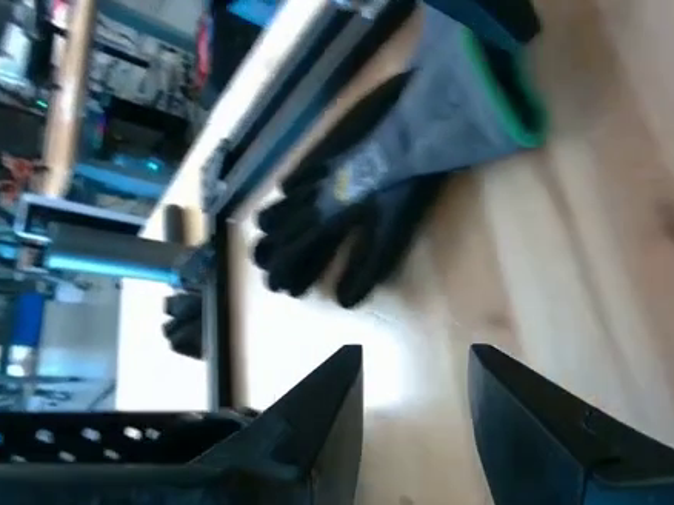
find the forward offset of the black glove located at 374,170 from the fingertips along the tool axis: About 20.9 centimeters
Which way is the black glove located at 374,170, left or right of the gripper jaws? Left
